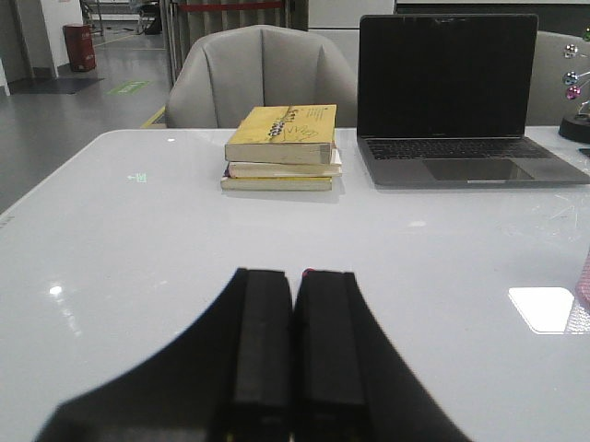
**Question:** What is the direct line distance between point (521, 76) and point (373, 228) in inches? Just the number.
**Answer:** 18.5

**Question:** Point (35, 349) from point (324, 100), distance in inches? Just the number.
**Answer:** 34.9

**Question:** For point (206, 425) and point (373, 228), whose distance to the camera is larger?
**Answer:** point (373, 228)

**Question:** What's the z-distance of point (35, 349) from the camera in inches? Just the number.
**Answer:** 13.9

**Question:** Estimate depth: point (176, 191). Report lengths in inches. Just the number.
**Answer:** 24.6

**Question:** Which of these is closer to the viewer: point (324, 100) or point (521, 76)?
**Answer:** point (521, 76)

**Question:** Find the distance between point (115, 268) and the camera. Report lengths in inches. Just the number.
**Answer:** 17.8

